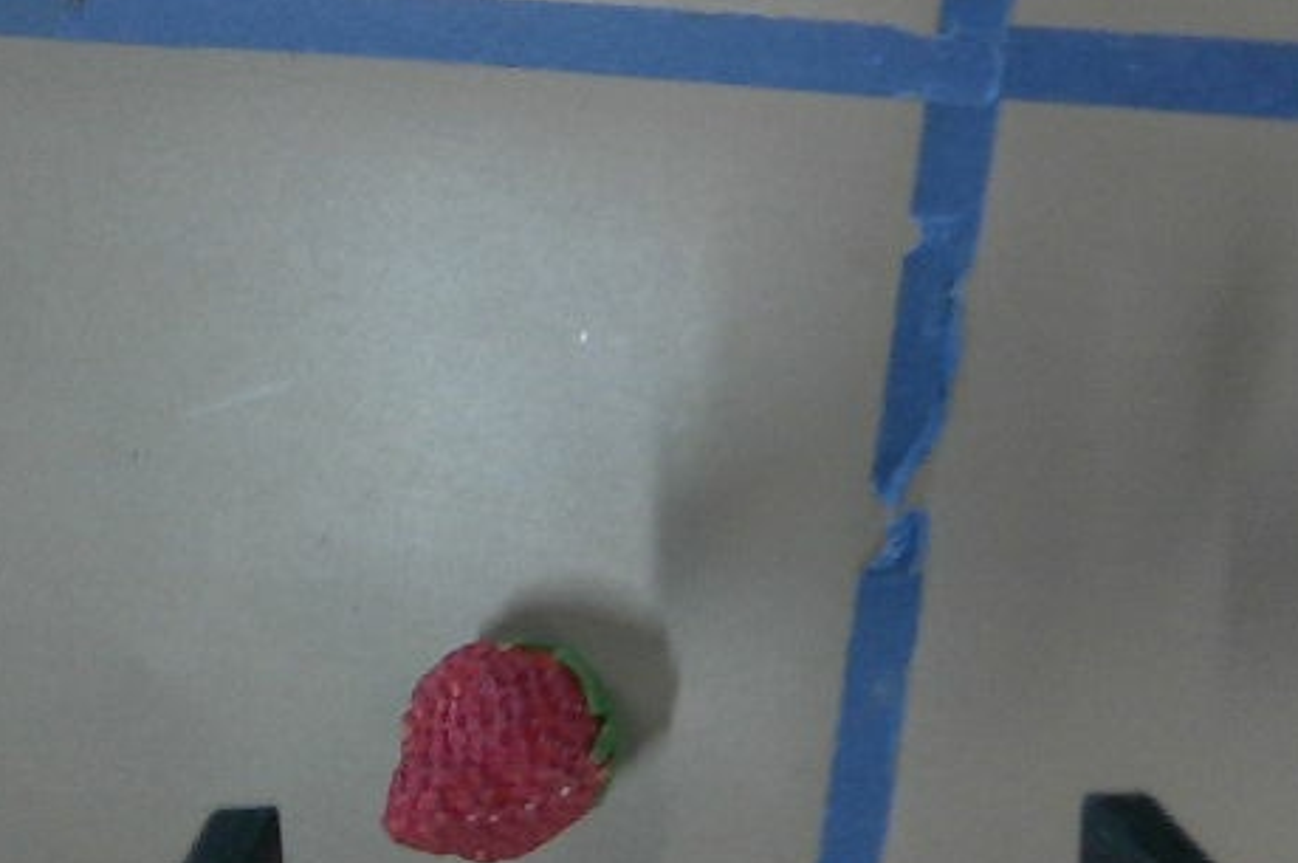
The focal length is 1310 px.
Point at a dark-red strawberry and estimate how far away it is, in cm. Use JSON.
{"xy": [503, 731], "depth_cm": 18.6}
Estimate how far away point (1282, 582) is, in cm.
18.0
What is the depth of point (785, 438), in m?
0.193
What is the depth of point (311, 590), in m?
0.217
